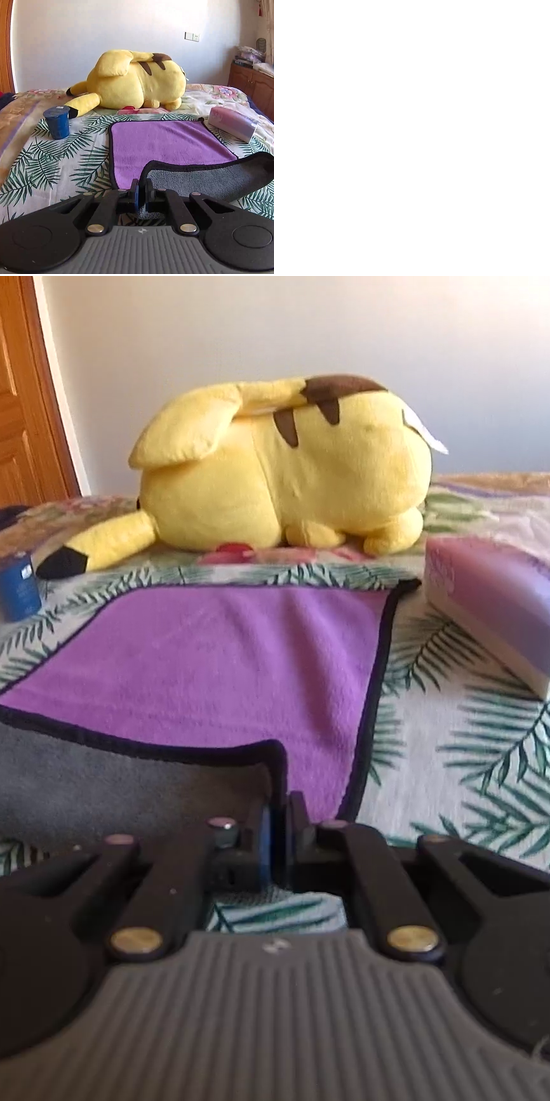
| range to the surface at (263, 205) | 19.5 centimeters |
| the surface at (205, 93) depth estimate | 81.9 centimeters |
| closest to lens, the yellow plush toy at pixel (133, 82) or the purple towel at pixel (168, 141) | the purple towel |
